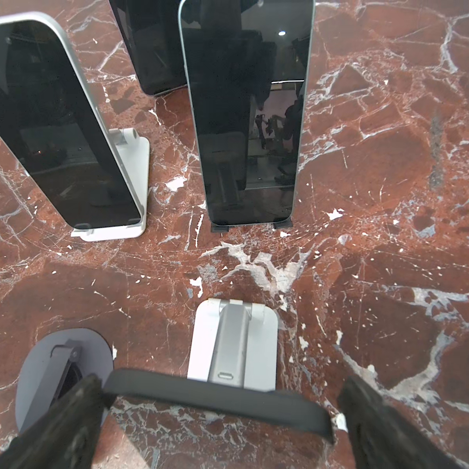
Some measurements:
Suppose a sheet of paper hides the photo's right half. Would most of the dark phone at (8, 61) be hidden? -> No.
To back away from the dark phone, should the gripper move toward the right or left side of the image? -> Right.
